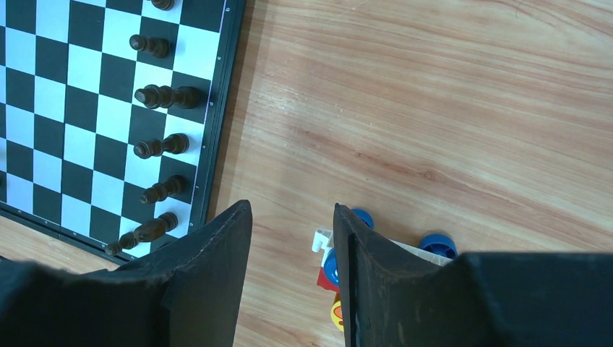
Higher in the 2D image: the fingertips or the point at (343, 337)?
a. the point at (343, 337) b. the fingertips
b.
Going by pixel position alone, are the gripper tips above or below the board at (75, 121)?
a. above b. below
b.
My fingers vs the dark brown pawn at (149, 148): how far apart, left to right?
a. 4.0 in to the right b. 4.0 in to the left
b.
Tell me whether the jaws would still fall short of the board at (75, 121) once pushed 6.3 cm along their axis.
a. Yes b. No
a.
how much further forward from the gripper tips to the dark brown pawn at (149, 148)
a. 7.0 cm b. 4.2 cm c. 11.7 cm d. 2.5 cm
a.
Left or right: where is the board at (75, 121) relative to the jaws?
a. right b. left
b.
